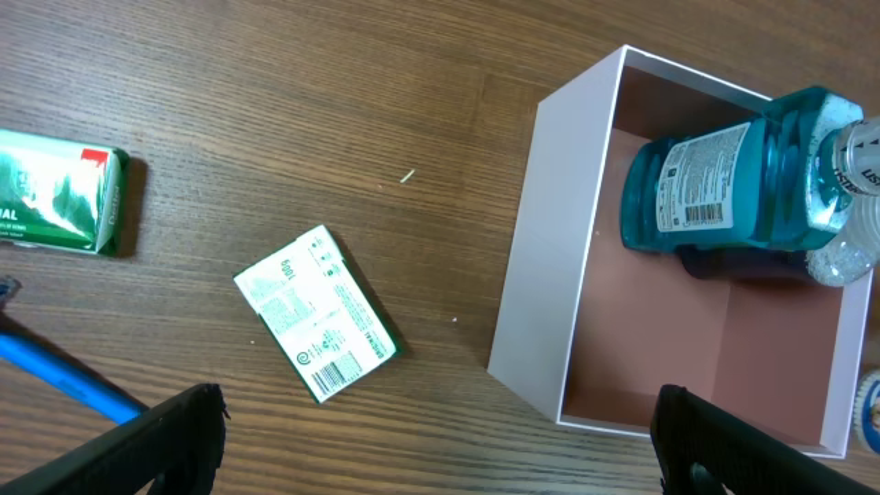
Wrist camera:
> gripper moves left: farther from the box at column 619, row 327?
yes
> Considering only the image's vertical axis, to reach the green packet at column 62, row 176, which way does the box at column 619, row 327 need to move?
up
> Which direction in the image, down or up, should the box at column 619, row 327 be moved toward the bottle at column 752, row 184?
up
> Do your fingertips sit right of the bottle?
no
